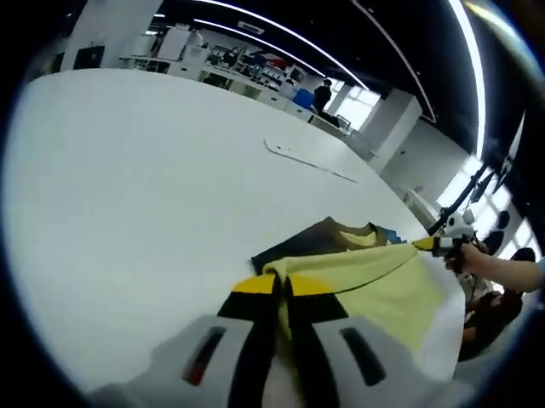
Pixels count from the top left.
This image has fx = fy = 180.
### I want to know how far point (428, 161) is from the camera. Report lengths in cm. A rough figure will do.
Approximately 347 centimetres.

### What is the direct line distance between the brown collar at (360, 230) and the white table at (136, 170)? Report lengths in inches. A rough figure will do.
Approximately 12 inches.

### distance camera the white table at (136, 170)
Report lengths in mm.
Approximately 142 millimetres.

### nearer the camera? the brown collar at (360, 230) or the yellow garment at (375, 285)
The yellow garment.

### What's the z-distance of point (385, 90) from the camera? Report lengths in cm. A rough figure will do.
Approximately 393 centimetres.

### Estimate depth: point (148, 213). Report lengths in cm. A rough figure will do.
Approximately 12 centimetres.

